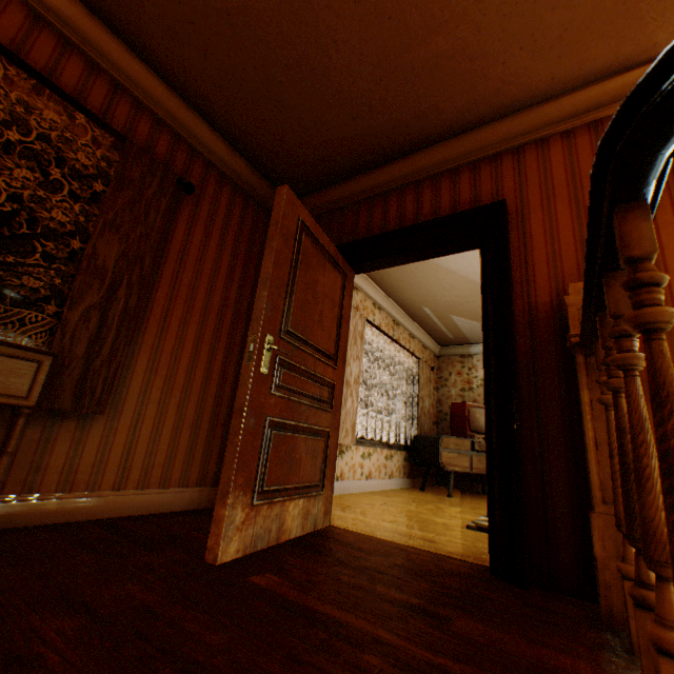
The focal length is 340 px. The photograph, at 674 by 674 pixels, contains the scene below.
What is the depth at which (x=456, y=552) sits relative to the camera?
228 cm

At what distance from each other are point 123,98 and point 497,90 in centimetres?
278

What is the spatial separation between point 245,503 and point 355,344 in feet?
10.6

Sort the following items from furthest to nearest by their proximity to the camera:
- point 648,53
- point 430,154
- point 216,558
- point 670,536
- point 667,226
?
point 430,154 > point 648,53 > point 667,226 > point 216,558 > point 670,536

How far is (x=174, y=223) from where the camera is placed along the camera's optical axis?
278 centimetres

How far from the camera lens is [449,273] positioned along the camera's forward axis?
5.02 meters

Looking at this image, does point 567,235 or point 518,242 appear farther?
point 518,242

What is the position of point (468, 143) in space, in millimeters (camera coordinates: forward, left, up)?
(2828, -1100, 1622)

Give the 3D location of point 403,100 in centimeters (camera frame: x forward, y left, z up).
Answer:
(263, -52, 185)

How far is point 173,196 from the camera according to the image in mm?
2789

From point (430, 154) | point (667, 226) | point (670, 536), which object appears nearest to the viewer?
point (670, 536)

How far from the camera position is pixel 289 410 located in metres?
2.22

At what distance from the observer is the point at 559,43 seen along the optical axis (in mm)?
2174

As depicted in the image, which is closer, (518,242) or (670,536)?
(670,536)

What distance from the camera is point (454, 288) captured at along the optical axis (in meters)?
5.44

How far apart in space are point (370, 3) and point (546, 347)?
7.85ft

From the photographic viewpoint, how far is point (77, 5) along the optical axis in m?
2.20

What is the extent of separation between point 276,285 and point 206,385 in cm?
129

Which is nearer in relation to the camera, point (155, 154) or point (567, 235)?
point (567, 235)

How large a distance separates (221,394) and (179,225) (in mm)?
1485

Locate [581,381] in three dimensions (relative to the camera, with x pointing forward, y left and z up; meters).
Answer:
(1.74, -1.26, -0.23)

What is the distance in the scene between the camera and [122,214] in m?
2.32

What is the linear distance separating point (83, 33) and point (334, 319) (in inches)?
103
